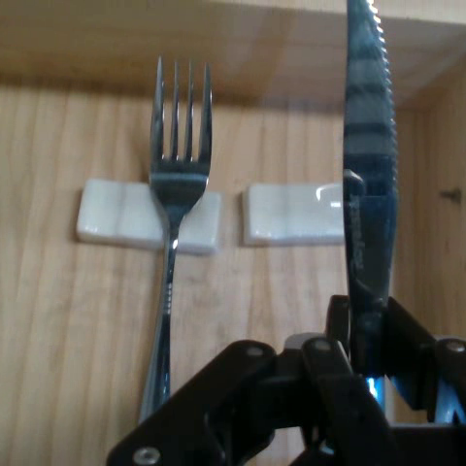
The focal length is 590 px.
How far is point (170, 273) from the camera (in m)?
0.303
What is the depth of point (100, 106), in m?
0.341
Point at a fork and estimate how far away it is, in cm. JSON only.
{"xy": [177, 180], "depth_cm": 31.2}
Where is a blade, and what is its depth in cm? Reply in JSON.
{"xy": [369, 157], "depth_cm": 16.4}
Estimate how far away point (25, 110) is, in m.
0.337
